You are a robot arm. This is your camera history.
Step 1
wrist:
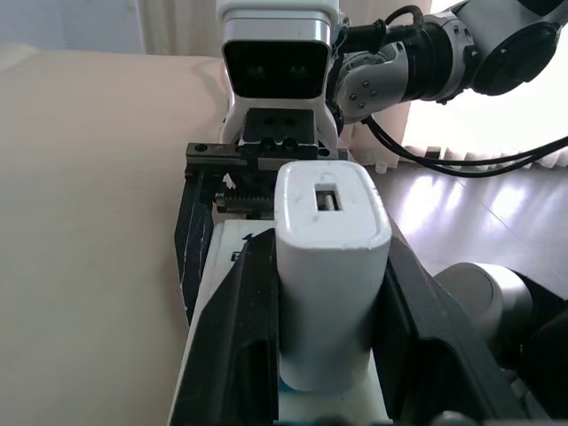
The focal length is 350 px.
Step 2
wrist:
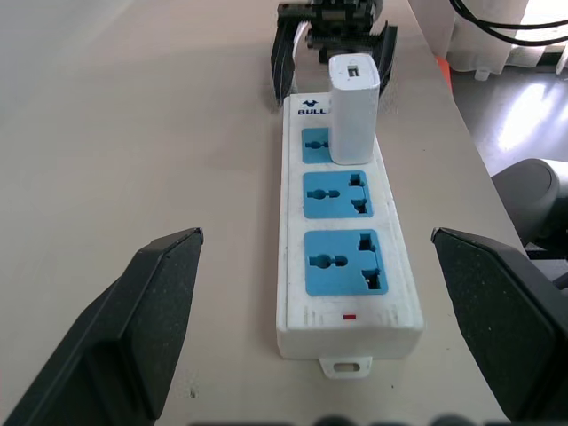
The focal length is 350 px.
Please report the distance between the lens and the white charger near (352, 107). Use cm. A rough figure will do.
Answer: 16
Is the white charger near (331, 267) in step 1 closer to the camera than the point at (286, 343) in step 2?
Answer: Yes
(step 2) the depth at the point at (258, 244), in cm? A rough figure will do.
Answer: 20
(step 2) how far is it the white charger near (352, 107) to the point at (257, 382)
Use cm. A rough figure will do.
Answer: 13
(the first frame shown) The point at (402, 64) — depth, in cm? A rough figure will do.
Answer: 25
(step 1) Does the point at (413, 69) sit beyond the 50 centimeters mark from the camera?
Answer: No
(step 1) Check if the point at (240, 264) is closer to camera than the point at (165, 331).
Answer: Yes
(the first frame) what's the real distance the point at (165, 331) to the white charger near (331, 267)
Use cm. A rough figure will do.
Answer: 12
